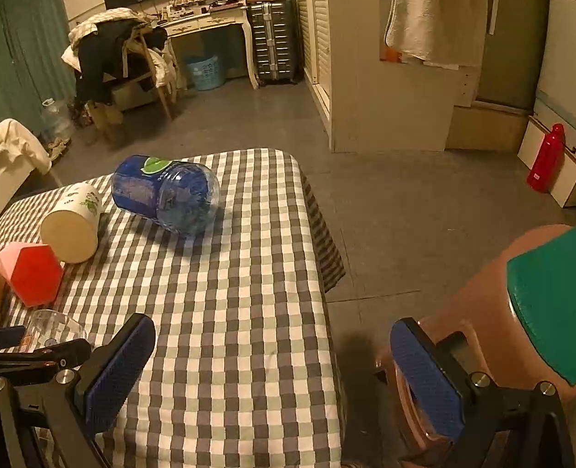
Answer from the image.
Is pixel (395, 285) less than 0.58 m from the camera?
no
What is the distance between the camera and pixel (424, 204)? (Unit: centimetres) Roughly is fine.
around 103 cm
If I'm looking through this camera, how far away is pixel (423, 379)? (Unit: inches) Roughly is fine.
around 3 in
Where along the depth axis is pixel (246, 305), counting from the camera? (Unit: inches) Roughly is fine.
around 8 in
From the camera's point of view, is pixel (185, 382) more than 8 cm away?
yes
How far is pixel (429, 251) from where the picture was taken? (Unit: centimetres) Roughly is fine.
around 88 cm
